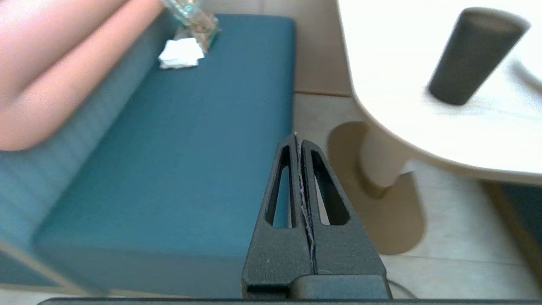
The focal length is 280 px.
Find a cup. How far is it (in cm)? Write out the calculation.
Position in the image: (474, 56)
Endpoints: (450, 35), (493, 70)
Span in the image = sqrt((493 - 450)^2 + (70 - 35)^2) = 55 px
True span ≈ 7.6 cm
Distance from the camera = focal length * true span / span in the image = 280 * 7.6 / 55 = 38.7 cm
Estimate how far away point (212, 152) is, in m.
0.726
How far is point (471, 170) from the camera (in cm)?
34.7
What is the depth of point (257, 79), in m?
0.963
